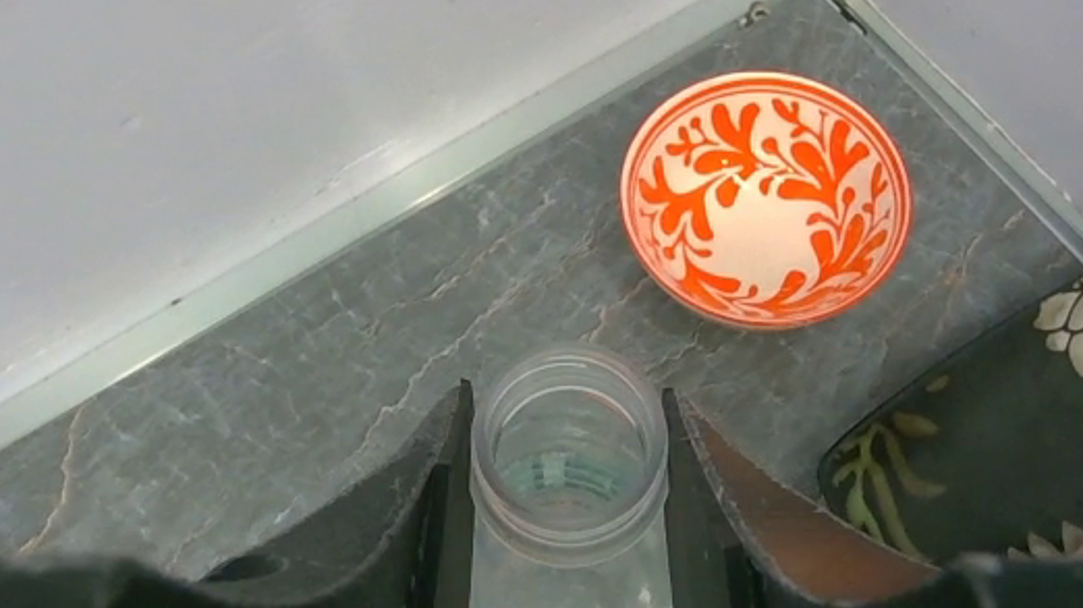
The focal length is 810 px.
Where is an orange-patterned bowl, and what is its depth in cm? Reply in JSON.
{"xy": [766, 191], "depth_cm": 36.9}
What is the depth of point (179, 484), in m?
0.351
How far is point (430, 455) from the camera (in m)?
0.111
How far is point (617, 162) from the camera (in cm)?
40.0
